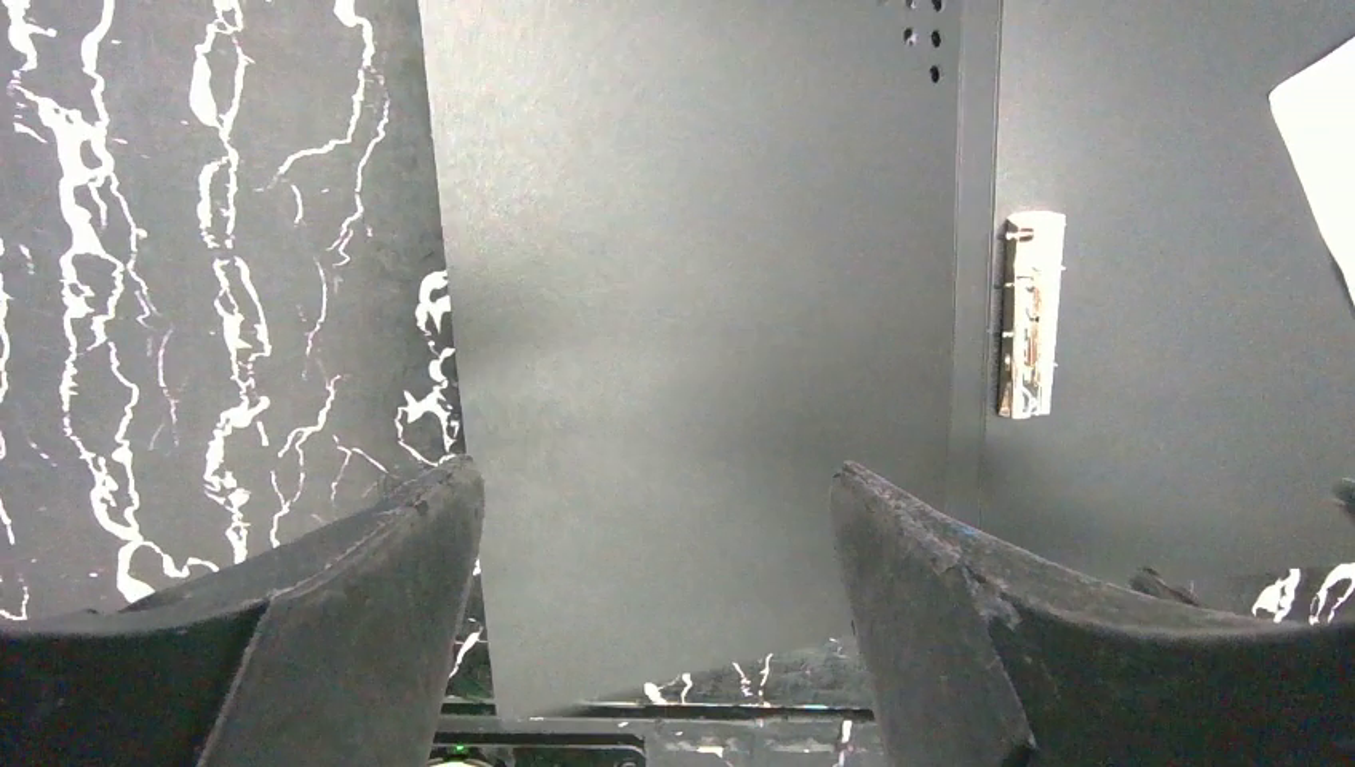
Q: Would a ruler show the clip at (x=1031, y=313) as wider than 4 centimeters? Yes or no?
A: No
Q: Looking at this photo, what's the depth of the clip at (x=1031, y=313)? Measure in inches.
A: I'd estimate 13.3 inches.
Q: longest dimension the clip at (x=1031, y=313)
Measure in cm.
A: It measures roughly 10.2 centimeters.
